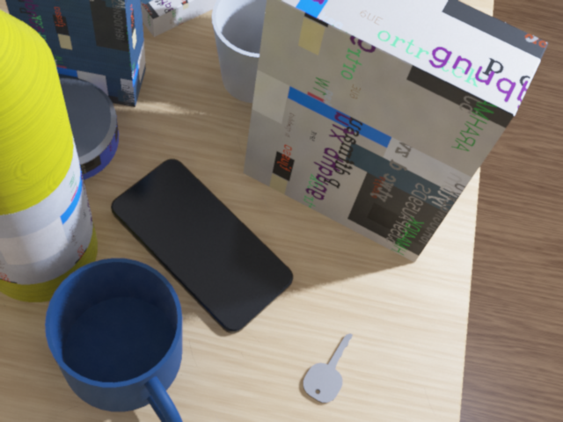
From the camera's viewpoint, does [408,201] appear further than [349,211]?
No

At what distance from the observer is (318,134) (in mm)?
581

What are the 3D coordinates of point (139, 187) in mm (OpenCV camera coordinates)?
(-115, -19, 660)

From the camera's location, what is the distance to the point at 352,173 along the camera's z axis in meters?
0.601

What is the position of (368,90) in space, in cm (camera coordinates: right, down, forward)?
(5.4, -7.5, 51.1)

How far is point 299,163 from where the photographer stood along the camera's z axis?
2.053ft

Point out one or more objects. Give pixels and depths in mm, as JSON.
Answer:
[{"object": "phone", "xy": [202, 244], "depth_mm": 645}, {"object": "mug", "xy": [118, 336], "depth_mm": 611}, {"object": "key", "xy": [325, 376], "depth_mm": 615}, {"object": "box", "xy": [383, 108], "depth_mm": 519}]

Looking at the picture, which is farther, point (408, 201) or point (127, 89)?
point (127, 89)

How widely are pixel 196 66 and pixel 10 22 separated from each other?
0.322 metres

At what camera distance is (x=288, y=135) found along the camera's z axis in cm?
60.1

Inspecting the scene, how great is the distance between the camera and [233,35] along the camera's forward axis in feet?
2.316

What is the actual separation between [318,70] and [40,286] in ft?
0.834

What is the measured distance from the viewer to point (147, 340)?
2.006ft

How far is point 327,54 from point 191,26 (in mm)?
277

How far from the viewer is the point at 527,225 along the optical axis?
142.4 centimetres

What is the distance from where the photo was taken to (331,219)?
2.217ft

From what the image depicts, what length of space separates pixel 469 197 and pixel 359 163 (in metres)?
0.156
